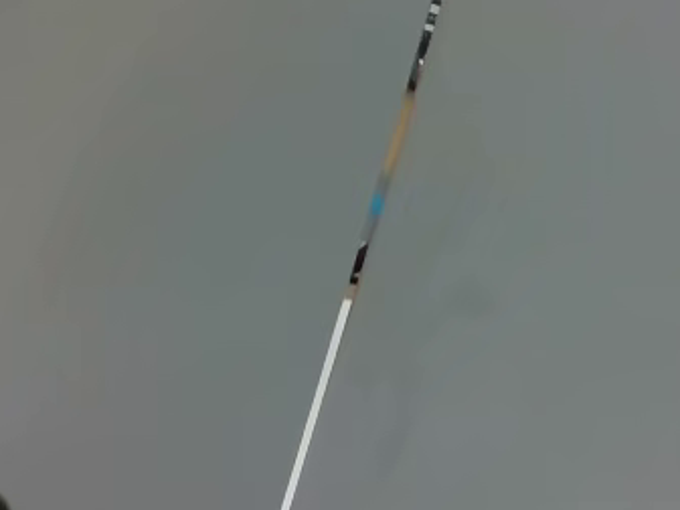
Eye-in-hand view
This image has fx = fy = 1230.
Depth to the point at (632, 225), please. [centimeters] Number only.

47.2

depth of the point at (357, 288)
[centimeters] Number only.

48.7

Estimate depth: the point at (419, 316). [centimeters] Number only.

48.7

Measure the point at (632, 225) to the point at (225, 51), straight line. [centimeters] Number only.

16.9

